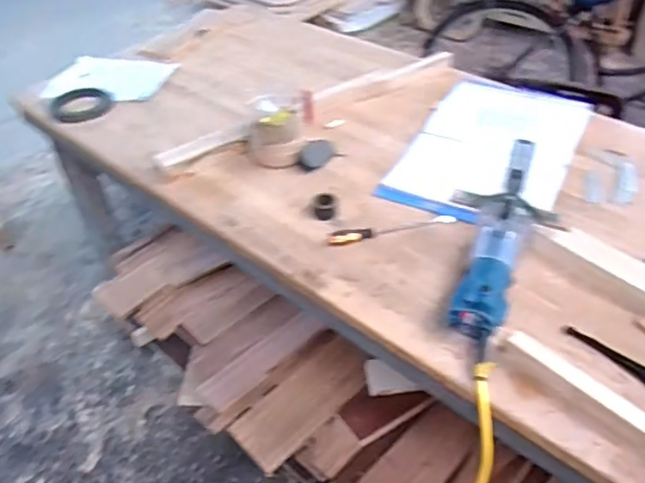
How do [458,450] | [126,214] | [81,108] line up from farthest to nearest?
[126,214] → [81,108] → [458,450]

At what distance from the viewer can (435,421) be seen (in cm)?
112.1

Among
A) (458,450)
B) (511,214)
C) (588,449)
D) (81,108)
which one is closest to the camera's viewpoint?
(588,449)

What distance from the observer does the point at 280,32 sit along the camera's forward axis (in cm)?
173.7

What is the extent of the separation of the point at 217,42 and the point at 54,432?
118.0 centimetres

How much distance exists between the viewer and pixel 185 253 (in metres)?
1.47

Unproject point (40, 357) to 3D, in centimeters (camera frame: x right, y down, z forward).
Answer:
(-86.4, 35.8, 179.3)

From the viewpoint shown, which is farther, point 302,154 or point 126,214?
point 126,214

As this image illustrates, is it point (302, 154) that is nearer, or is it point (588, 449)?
point (588, 449)

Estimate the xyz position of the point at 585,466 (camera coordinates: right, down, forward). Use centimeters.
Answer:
(32.1, 27.5, 71.4)

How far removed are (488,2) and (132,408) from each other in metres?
1.86

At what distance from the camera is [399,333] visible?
0.87 meters

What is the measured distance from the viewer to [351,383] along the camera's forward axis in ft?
4.00

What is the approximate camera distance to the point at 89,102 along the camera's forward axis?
143.5cm

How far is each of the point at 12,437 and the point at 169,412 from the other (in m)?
0.43

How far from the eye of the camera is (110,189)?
1.59m

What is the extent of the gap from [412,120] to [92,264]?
4.157ft

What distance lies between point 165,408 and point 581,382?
1.22 m

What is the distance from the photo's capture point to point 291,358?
1277 millimetres

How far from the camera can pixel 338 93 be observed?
1332 millimetres

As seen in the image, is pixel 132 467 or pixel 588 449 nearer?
pixel 588 449

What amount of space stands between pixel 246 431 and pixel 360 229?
462mm

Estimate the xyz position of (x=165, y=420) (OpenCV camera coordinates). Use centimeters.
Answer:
(-43.5, 49.7, 162.1)
